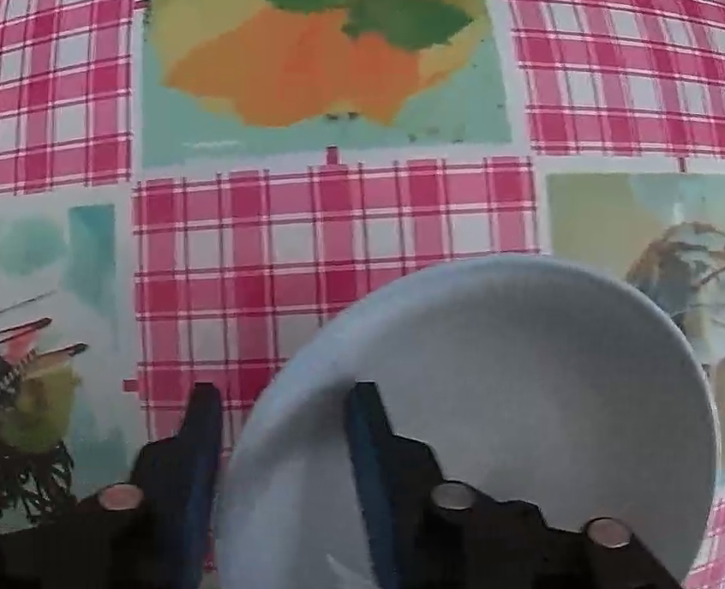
(1) What distance is the surface at [513, 355] from the camera at (centimeters)? Digits only.
Solution: 12.3
(2) is the surface at [134, 359] closer than 10 cm to the camera
Return a boolean.
Solution: False
(3) How far are the surface at [260, 279] and the surface at [134, 359] from each other (centimeters)? Digits only.
Solution: 4.4
(4) Guess how far the surface at [260, 279] is from the lens. (in centimeters) Digits only.
Solution: 14.6
(5) Give the 3D distance separating the surface at [513, 355] and the surface at [129, 318]. (in centimeters) Digits only.
Solution: 10.6
(6) Does the surface at [129, 318] fall at a range of less than 20 cm from the camera? Return a boolean.
Solution: True
(7) The surface at [68, 445] — depth (centimeters)? Digits only.
Solution: 14.1
(8) Compute the depth of the surface at [422, 161] in camera coordinates. (in centimeters) Digits only.
Solution: 14.9
